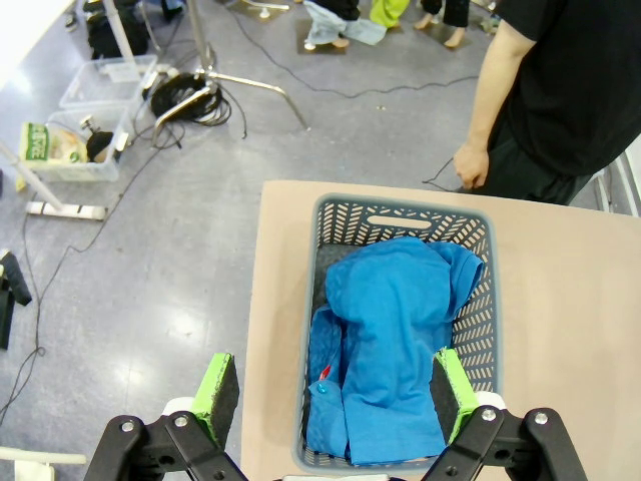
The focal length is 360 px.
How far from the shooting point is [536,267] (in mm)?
537

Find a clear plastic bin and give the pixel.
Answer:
[101, 82]

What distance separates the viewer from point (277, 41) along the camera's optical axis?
6.325 feet

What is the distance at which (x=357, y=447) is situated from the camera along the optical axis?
12.97 inches

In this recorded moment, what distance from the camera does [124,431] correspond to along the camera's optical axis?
0.264 ft

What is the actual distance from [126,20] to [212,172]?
3.635 feet

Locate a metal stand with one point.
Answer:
[241,79]

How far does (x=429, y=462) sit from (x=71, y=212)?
5.505 ft

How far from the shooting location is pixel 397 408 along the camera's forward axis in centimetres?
38.3

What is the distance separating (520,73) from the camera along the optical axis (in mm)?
599

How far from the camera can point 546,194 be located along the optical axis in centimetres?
76.0

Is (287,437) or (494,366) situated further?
(287,437)

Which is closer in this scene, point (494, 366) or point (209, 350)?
point (494, 366)

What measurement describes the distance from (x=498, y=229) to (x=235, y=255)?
1048 millimetres

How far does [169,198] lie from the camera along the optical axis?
147.5cm

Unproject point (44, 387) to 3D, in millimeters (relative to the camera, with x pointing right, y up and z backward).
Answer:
(-1138, -600, -1102)

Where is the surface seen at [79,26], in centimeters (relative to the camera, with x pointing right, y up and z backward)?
(-197.1, 176.4, -212.2)

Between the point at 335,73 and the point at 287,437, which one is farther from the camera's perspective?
the point at 335,73

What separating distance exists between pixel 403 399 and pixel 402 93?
1.76 m
